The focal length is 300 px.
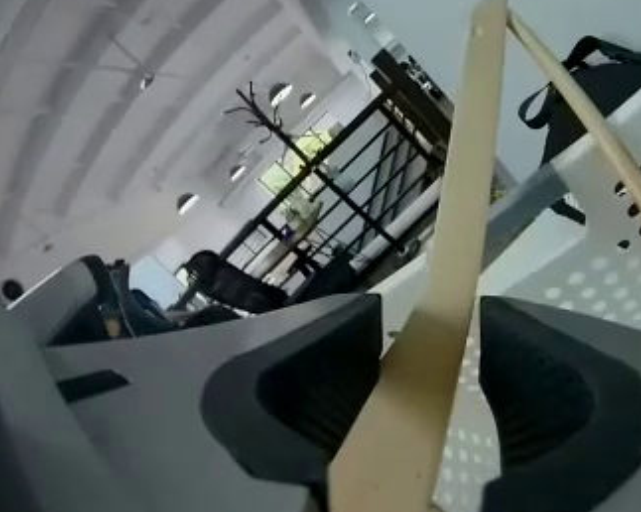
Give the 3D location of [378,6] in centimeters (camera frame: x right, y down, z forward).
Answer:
(15.7, -92.4, 87.4)

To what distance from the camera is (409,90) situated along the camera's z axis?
2107mm

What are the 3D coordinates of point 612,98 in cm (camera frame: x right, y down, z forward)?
(33.2, -16.3, 20.5)

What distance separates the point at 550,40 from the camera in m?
0.30

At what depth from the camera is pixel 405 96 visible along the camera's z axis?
213.7cm

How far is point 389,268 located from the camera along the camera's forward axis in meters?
2.49

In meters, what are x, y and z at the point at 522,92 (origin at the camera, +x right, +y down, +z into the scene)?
(0.464, -0.368, 0.521)

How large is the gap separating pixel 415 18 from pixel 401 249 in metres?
1.93

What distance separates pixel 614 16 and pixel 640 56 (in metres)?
0.06

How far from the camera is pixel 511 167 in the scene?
1.12 metres

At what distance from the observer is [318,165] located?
2.23 metres

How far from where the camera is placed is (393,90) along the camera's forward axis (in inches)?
83.68

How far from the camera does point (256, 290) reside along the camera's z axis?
7.070 feet

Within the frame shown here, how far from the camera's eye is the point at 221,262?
2.06 m
